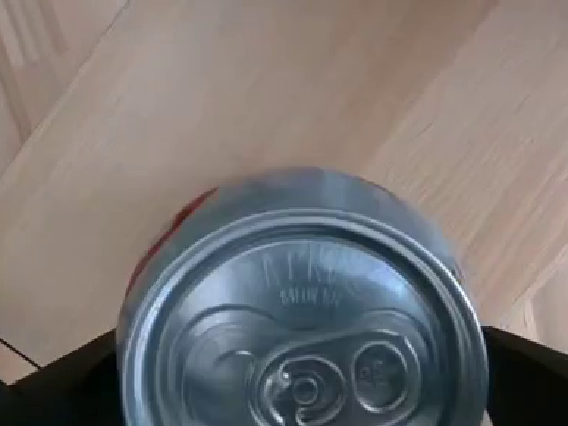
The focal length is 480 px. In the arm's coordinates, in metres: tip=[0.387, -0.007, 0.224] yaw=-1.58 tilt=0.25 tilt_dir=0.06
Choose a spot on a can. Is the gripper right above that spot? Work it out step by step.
Can: pixel (303, 357)
Where the gripper would land: (320, 341)
Gap right in the picture ≈ -0.005 m
Gap up in the picture ≈ 0.005 m, ignoring height (the point only appears below the landing spot because of the viewpoint)
Picture right, in the arm's axes = (cos(yaw), sin(yaw)) = (cos(-1.58), sin(-1.58)) = (-0.009, -1.000)
Picture up, in the arm's axes = (-sin(yaw), cos(yaw)) = (1.000, -0.009)
Move = gap right × picture right + gap up × picture up = -0.005 × (-0.009, -1.000) + 0.005 × (1.000, -0.009) = (0.005, 0.005) m
New position = tip + move = (0.387, -0.007) + (0.005, 0.005) = (0.392, -0.002) m
Distance to move = √(0.005² + 0.005²) = 0.007 m
Lined up (within 0.02 m)? 0.007 < 0.02, so yes
